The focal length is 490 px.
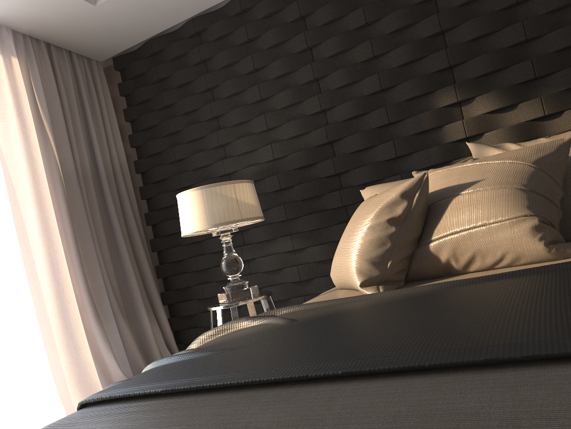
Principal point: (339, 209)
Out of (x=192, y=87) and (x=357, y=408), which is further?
(x=192, y=87)

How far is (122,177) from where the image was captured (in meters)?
3.61

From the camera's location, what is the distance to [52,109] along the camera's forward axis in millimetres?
3182

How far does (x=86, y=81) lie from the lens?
355cm

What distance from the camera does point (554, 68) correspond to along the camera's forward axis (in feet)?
8.04

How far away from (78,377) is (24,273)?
683 millimetres

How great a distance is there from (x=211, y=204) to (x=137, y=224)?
4.53 feet

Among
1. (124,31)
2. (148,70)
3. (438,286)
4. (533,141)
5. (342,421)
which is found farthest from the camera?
(148,70)

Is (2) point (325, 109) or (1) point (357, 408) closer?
(1) point (357, 408)

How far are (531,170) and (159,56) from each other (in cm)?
289

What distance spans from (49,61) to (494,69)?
2.81 metres

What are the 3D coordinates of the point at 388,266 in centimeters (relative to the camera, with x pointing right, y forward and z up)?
(17, 168, -20)

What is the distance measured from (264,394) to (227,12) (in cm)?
293

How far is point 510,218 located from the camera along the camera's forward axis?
5.11 ft

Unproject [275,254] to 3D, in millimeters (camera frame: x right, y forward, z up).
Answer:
(-419, 3197, -292)

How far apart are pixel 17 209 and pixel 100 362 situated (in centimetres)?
104

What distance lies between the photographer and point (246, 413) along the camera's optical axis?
86cm

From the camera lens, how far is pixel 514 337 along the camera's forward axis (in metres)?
0.81

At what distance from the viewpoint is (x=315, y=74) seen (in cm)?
299

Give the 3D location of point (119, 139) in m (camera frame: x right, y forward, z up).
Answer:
(-1.67, 3.71, 0.53)

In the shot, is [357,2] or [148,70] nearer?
[357,2]

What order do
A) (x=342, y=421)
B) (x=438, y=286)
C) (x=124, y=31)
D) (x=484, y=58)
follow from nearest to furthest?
(x=342, y=421) → (x=438, y=286) → (x=484, y=58) → (x=124, y=31)

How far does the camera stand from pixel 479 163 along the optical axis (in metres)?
1.78
